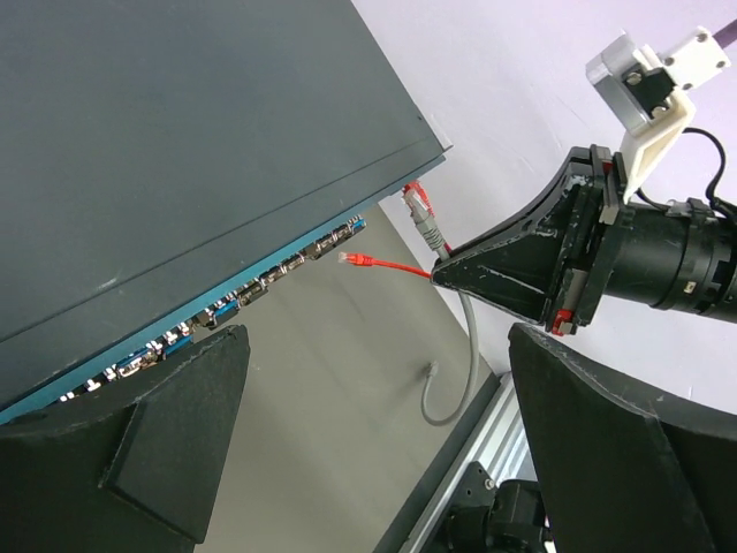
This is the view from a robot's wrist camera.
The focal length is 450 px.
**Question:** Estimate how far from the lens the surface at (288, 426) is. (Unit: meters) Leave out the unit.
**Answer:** 0.490

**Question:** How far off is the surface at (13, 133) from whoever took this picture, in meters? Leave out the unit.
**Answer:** 0.139

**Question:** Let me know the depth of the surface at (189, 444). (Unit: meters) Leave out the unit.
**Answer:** 0.105

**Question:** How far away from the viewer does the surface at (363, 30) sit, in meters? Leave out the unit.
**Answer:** 0.318

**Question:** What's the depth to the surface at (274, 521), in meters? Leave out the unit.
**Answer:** 0.441

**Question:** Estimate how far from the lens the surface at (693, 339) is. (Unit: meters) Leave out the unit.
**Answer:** 0.621

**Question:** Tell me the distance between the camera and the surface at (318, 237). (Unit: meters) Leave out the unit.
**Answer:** 0.216

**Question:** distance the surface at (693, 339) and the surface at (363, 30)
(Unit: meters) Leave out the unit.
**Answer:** 0.605

